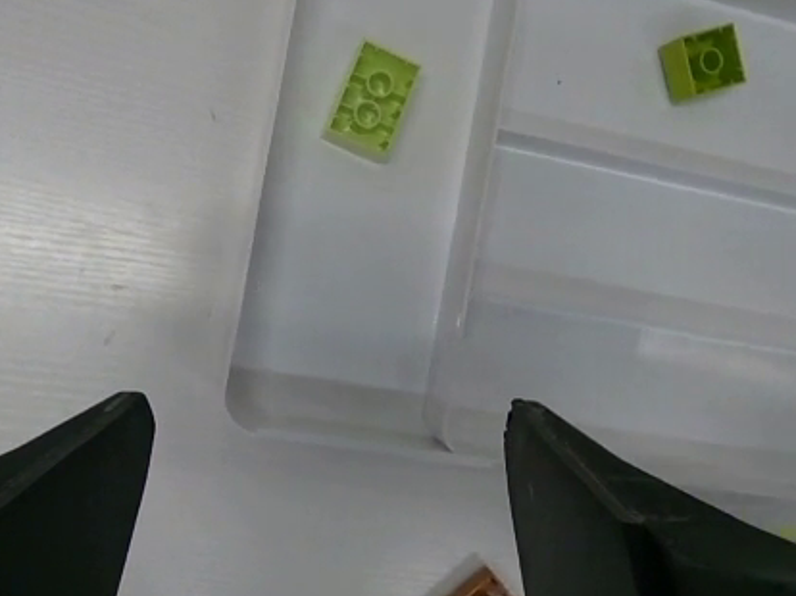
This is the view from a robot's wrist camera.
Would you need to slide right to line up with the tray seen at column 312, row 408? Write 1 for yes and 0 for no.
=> 0
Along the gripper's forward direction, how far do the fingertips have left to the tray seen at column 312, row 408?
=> 13 centimeters
